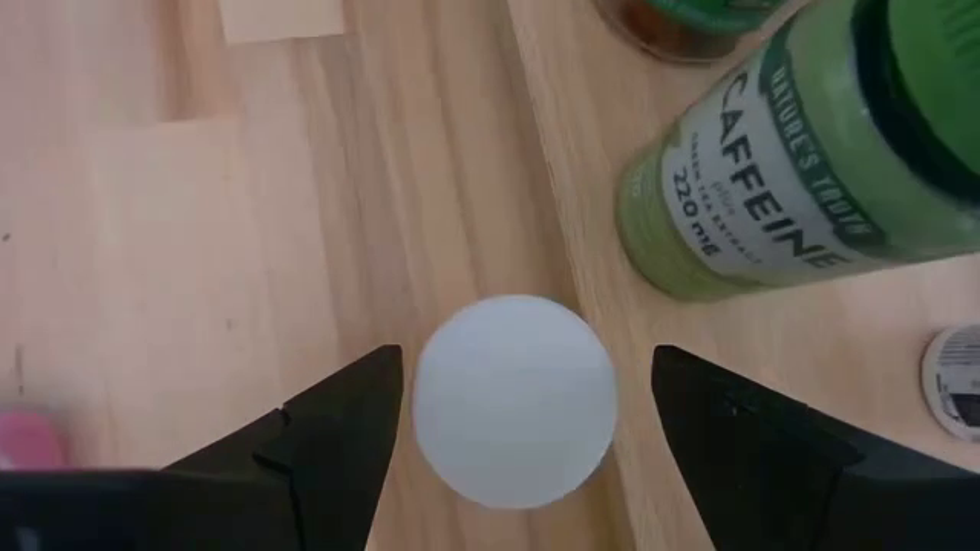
- Suppose the photo is turned upside down. Does the green caffeine bottle located at (804,184) end up nearer the top than the cap located at (934,25)?
A. no
B. yes
- B
- Would you be wrong to say the green caffeine bottle located at (804,184) is in neither the centre nor the left of the picture?
A. yes
B. no
- B
- Which side edge of the frame is the green caffeine bottle located at (804,184) closest to: left or right?
A. right
B. left
- A
